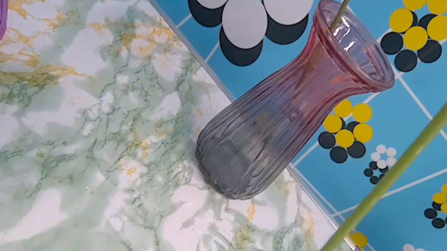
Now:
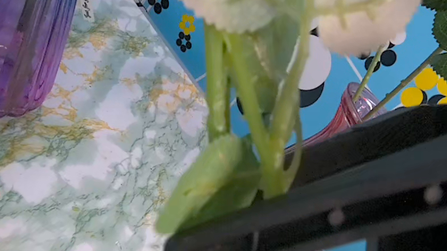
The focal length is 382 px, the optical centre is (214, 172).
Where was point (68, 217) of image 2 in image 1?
[32, 164]
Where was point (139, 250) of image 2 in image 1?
[112, 194]
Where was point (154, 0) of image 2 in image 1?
out of view
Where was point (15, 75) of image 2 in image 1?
out of view
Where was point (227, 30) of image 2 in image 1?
moved
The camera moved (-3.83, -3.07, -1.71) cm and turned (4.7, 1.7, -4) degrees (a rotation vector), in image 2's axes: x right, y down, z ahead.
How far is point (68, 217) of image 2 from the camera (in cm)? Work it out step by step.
Match in image 1: (32, 164)
Lens distortion: small
Without the rotation = (32, 164) rotated by (-4.7, -1.7, 4) degrees = (18, 182)
Shift in x = 18 − 68 = -50 px
Pixels from centre = 18 − 214 = -196 px
Depth = (focal length × move right − pixels from centre × move ahead) / shift = (382 × (-3.83) − (-196) × (-1.71)) / (-50) = (-1463.06 − 335.16) / (-50) = -1798.22 / (-50) = 36.0 cm
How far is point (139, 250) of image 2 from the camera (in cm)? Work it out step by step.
Match in image 1: (112, 194)
Lens distortion: small, but non-square pixels can throw off triangulation
Estimated depth ≈ 39.2 cm
